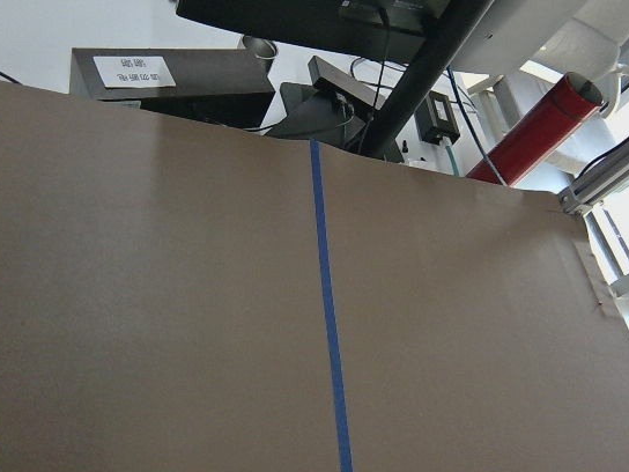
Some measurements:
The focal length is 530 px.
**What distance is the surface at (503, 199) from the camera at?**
about 670 millimetres

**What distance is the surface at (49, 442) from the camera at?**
about 354 millimetres

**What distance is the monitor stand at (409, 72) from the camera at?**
about 621 millimetres

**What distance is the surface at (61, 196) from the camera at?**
about 443 millimetres

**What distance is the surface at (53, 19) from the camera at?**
about 660 millimetres

